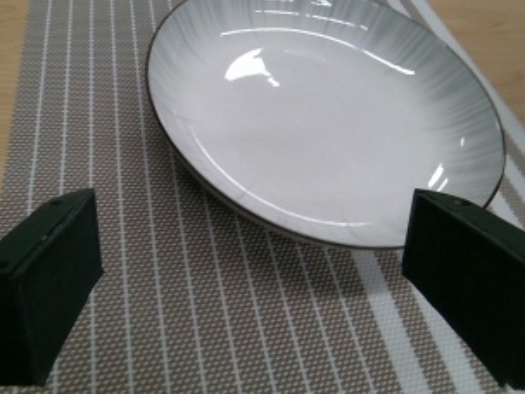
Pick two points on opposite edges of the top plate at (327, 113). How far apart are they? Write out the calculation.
Real span ≈ 17.1 cm
Opposite edges: (155, 39), (495, 188)
Span in the image = sqrt((495 - 155)^2 + (188 - 39)^2) = 371 px
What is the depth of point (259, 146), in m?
0.192
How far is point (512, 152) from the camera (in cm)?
22.5
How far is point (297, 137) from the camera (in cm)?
20.2
